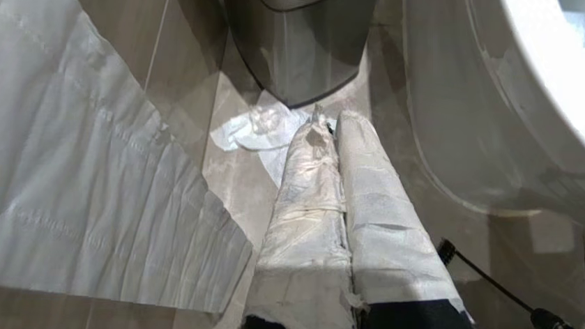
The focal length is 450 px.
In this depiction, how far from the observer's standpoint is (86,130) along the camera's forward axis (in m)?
0.189

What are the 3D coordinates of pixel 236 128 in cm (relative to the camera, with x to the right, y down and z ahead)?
(-9.7, -6.2, 76.7)

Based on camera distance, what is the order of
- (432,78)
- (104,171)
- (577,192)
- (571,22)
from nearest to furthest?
(104,171)
(577,192)
(571,22)
(432,78)

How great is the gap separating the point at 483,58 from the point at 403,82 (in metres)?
0.412

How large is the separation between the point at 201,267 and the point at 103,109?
0.813 ft

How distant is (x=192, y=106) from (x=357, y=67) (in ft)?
0.946

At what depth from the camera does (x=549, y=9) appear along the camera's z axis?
0.347 m

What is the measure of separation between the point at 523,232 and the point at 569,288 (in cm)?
10.3

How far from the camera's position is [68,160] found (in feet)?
0.586

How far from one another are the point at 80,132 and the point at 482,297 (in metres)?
0.666

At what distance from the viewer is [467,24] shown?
422 millimetres

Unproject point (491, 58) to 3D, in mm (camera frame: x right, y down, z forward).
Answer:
(170, -91, 388)

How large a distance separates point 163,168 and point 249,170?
0.470 meters

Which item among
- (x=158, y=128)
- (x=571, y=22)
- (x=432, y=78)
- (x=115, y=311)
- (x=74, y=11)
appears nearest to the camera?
(x=74, y=11)

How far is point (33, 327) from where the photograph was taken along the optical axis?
1.079 ft

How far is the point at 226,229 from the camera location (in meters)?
0.488

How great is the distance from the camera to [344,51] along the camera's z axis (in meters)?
0.680

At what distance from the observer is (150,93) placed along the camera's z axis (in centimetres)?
50.2

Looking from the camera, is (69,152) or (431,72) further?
(431,72)

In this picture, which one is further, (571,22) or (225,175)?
(225,175)

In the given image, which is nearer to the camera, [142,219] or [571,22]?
[142,219]

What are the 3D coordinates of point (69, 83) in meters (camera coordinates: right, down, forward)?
(-0.086, -0.031, 0.171)

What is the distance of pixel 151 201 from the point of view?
271 mm
